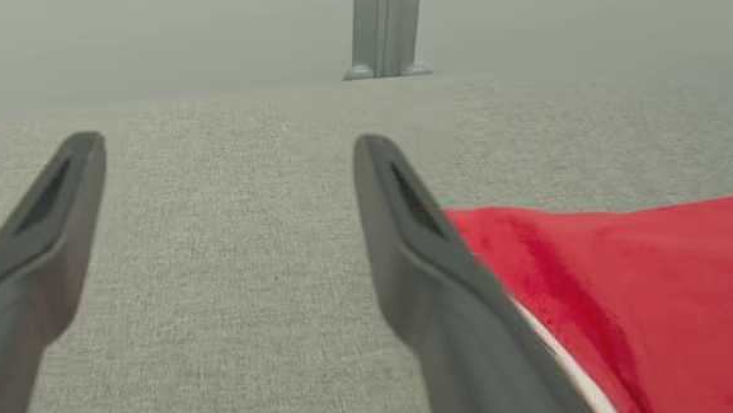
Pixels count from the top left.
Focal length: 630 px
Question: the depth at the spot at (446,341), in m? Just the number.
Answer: 0.082

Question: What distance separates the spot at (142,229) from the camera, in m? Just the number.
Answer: 0.311

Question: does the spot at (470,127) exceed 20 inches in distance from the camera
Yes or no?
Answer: No

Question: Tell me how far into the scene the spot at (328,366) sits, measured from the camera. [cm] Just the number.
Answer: 25.6

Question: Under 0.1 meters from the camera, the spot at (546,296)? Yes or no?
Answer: No

